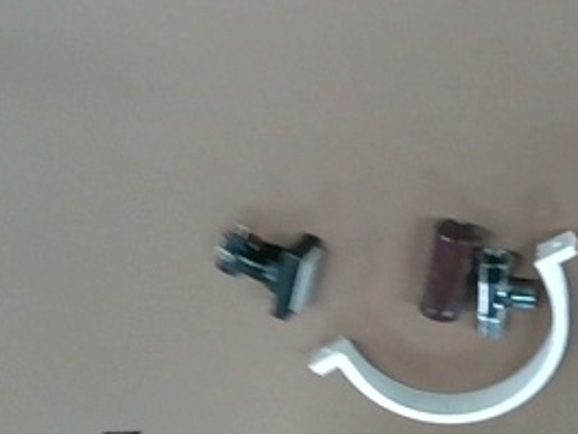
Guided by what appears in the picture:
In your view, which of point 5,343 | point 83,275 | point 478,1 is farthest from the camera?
point 5,343

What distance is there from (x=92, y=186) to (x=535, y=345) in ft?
1.03

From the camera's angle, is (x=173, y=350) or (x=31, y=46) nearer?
(x=31, y=46)

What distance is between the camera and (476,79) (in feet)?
1.63

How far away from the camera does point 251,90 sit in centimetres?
53.8

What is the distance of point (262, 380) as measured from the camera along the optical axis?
0.63 metres

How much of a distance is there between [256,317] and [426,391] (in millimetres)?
130

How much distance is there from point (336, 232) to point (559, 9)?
20.3 centimetres

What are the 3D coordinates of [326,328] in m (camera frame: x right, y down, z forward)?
(0.027, 0.076, 0.596)

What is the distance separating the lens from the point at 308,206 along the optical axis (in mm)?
561

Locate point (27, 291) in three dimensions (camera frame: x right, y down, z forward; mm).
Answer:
(-181, 51, 644)

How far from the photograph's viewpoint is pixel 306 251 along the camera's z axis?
557mm

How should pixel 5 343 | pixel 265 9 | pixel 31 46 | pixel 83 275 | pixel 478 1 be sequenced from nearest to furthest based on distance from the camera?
pixel 478 1
pixel 265 9
pixel 31 46
pixel 83 275
pixel 5 343

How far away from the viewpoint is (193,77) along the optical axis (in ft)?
1.79

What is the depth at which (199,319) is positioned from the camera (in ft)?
2.03

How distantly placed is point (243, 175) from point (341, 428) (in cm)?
20.3

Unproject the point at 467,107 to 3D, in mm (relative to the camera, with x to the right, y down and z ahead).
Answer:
(109, -67, 506)

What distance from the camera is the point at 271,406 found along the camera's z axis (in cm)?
63.4

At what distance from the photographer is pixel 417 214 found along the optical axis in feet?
1.78

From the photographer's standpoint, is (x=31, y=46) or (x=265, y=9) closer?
(x=265, y=9)

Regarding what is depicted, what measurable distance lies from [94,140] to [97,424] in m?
0.23

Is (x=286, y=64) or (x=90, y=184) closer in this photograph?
(x=286, y=64)

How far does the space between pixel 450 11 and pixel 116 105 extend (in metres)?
0.22
